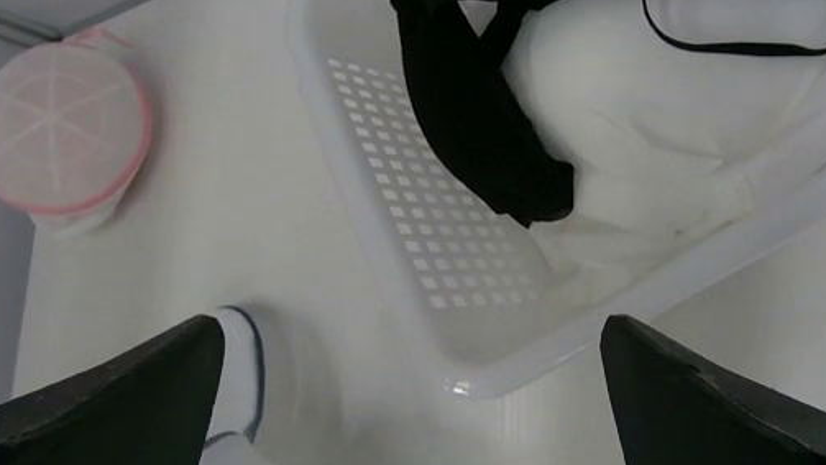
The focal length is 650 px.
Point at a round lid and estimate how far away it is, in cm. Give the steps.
Position in the image: (59, 122)
Endpoints: (0, 71), (119, 189)
Apparent size = √((119 - 0)² + (189 - 71)²) = 168 px
Real size ≈ 15.0 cm
Depth = focal length · real size / apparent size = 650 · 15.0 / 168 = 58.0 cm
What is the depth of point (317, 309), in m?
0.462
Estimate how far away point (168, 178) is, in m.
0.602
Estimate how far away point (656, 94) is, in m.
0.267
